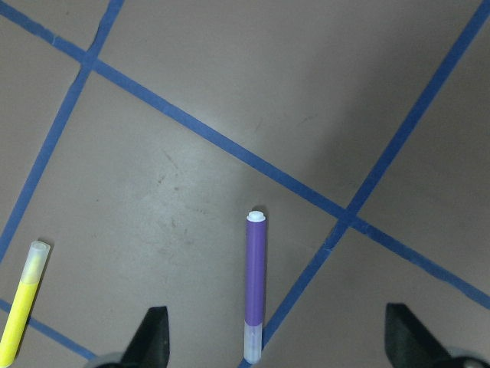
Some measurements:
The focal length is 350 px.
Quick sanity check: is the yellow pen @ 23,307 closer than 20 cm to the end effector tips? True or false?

false

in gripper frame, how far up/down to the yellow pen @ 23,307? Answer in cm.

down 7.0 cm

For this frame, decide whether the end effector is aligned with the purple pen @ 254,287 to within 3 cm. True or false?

false

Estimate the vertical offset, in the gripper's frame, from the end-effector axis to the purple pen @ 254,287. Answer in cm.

down 4.4 cm

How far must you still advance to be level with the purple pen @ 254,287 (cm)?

~13.5 cm

